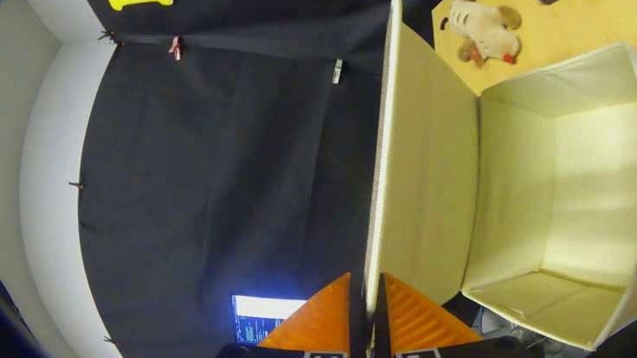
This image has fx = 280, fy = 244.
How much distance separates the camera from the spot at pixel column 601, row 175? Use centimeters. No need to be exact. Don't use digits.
Twenty-one centimetres
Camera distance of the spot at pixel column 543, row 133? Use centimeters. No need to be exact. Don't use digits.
Twenty-eight centimetres
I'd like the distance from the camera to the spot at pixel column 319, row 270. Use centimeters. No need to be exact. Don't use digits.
One hundred five centimetres
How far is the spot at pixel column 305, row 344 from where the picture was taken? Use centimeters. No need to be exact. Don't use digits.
Eight centimetres
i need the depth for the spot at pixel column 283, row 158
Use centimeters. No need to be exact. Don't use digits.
One hundred five centimetres
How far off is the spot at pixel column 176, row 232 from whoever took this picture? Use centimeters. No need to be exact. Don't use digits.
Ninety-seven centimetres
